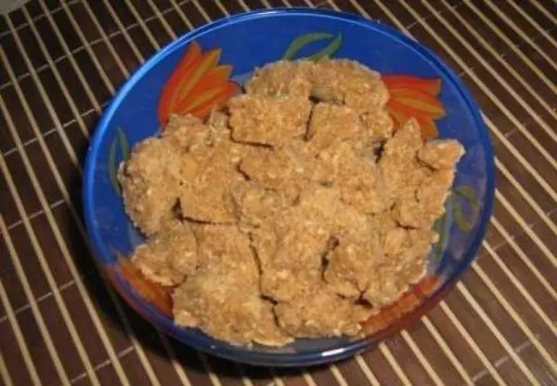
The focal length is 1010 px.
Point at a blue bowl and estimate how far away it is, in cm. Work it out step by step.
Location: (242, 59)
Endpoints: (92, 140), (493, 176)
Size in pixels = sqrt((493 - 92)^2 + (176 - 140)^2) = 403 px
Real size ≈ 20.0 cm
Depth = focal length * real size / size in pixels = 1010 * 20.0 / 403 = 50.1 cm
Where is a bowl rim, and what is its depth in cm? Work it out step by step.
Location: (307, 355)
Endpoints: (84, 216), (494, 180)
Size in pixels = sqrt((494 - 84)^2 + (216 - 180)^2) = 412 px
Real size ≈ 18.9 cm
Depth = focal length * real size / size in pixels = 1010 * 18.9 / 412 = 46.3 cm
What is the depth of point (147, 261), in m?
0.487
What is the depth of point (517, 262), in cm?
55.9
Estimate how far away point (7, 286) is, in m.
0.575
